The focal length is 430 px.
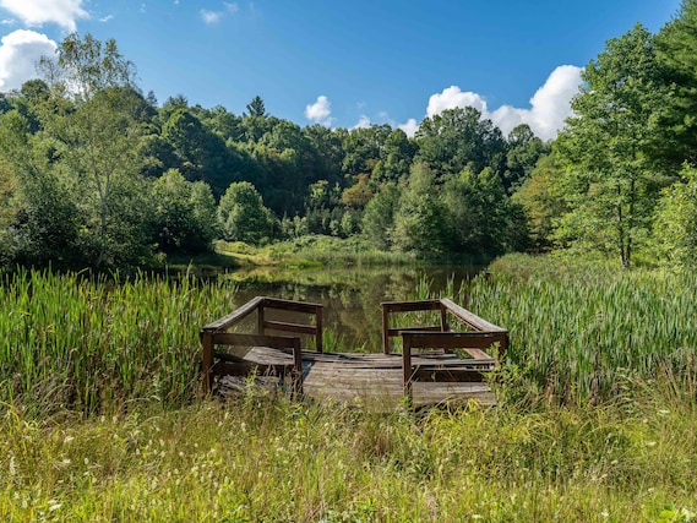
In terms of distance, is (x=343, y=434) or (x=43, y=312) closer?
(x=343, y=434)

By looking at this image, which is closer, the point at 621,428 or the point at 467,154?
the point at 621,428

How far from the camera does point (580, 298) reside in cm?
622

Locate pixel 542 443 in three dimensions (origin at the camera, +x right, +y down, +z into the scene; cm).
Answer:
(139, 132, 313)

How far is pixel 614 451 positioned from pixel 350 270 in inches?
1172

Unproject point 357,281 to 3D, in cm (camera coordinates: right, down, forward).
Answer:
(49, 113, 2484)

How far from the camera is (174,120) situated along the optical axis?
244 ft

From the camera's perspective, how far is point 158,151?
6905 centimetres

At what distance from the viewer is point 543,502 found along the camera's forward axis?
2.19m

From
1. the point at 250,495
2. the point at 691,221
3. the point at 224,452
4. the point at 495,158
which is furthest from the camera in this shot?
the point at 495,158

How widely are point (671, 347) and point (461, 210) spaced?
38584 millimetres

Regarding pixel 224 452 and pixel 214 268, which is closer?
pixel 224 452

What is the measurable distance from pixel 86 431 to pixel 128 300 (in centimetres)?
211

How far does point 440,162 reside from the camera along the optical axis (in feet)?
258

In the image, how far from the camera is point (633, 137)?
54.2 feet

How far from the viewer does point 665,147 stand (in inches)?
668

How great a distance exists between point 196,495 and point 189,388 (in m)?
2.56

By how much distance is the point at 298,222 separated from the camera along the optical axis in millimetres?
56077

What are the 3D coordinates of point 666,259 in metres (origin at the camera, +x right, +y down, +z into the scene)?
(10.16, -0.08, 13.91)

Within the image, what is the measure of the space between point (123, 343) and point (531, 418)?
390cm

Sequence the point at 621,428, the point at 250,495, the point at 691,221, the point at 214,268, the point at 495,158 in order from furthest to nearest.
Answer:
the point at 495,158, the point at 214,268, the point at 691,221, the point at 621,428, the point at 250,495

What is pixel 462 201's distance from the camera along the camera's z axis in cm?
4246

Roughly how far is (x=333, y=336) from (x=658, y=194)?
1592 centimetres
